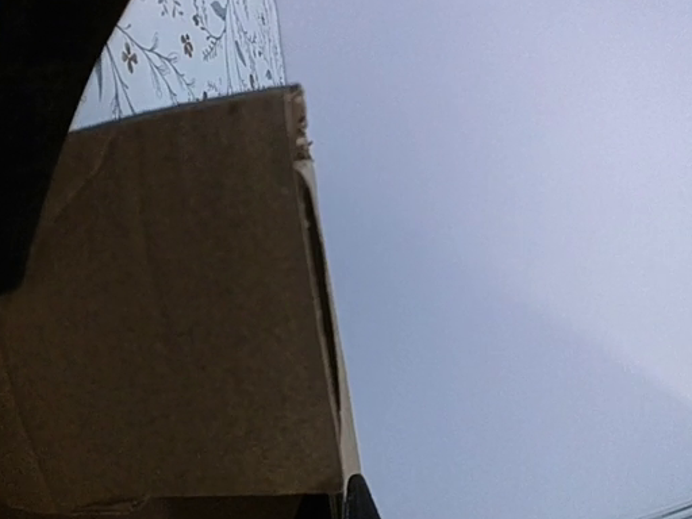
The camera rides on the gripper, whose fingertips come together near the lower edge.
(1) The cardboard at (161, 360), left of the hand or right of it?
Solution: left
